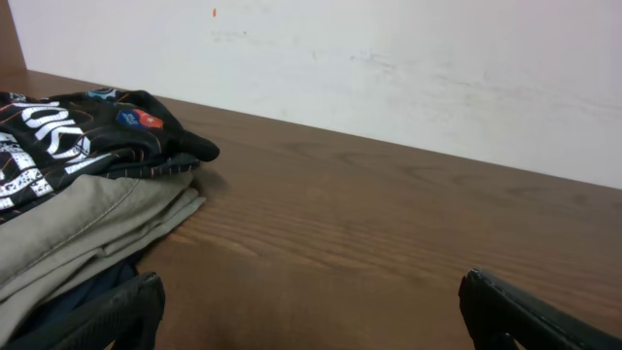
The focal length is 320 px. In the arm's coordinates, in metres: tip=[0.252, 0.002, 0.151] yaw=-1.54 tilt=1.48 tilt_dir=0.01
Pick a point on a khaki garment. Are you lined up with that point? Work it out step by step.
Khaki garment: pixel (107, 217)
Where the gripper would land if lowered vertically: below the picture
Error right in the picture ≈ -0.137 m
Error up in the picture ≈ 0.122 m
Picture right, in the arm's axes = (cos(yaw), sin(yaw)) = (cos(-1.54), sin(-1.54)) = (0.031, -1.000)
Picture up, in the arm's axes = (-sin(yaw), cos(yaw)) = (1.000, 0.031)
Move = error right × picture right + error up × picture up = -0.137 × (0.031, -1.000) + 0.122 × (1.000, 0.031) = (0.118, 0.141) m
New position = tip + move = (0.252, 0.002) + (0.118, 0.141) = (0.370, 0.143) m
Length of the move = √(0.118² + 0.141²) = 0.184 m
Lined up (within 0.02 m)? 0.184 ≥ 0.02, so no
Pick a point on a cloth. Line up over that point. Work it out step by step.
Cloth: pixel (104, 132)
Where the gripper would land if lowered vertically: below the picture
Error right in the picture ≈ -0.166 m
Error up in the picture ≈ 0.178 m
Picture right, in the arm's axes = (cos(yaw), sin(yaw)) = (cos(-1.54), sin(-1.54)) = (0.031, -1.000)
Picture up, in the arm's axes = (-sin(yaw), cos(yaw)) = (1.000, 0.031)
Move = error right × picture right + error up × picture up = -0.166 × (0.031, -1.000) + 0.178 × (1.000, 0.031) = (0.173, 0.172) m
New position = tip + move = (0.252, 0.002) + (0.173, 0.172) = (0.425, 0.174) m
Length of the move = √(0.173² + 0.172²) = 0.244 m
Lined up before the move (within 0.02 m)? 0.244 ≥ 0.02, so no
